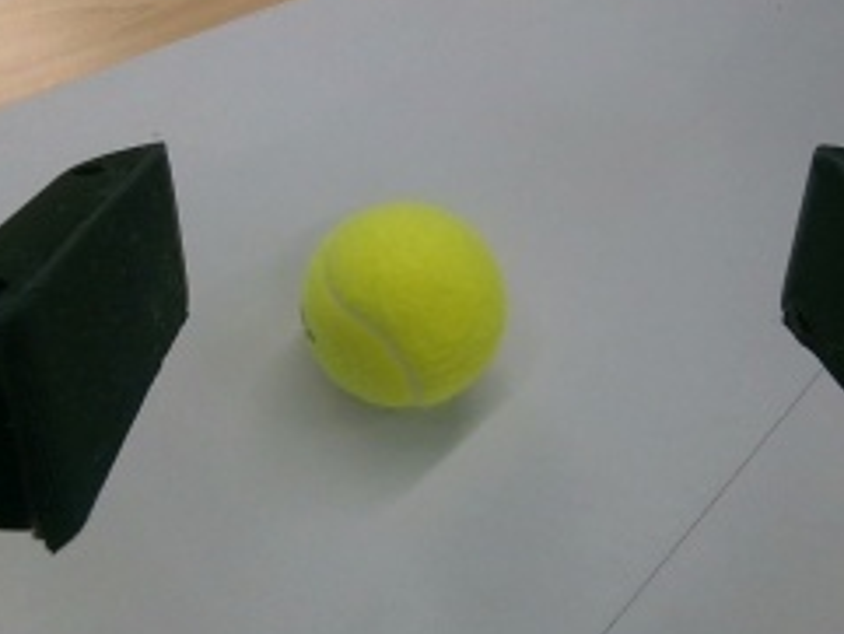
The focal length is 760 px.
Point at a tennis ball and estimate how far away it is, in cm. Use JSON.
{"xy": [404, 281], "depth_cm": 22.1}
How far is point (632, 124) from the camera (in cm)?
37.9
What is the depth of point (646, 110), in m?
0.387
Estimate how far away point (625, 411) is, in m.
0.279
